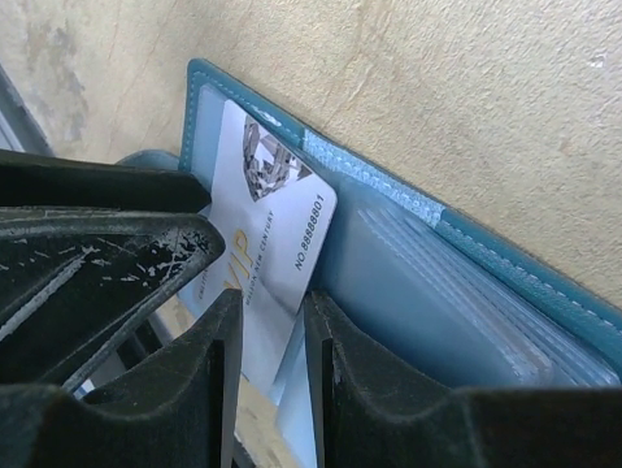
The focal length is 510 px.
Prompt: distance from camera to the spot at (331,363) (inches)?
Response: Approx. 4 in

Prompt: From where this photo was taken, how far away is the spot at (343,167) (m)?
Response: Approx. 0.13 m

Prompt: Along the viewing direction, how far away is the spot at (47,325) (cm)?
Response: Approx. 13 cm

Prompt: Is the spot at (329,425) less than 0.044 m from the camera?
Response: No

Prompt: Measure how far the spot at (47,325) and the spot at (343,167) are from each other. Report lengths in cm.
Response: Approx. 9 cm

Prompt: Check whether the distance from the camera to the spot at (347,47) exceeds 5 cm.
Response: Yes

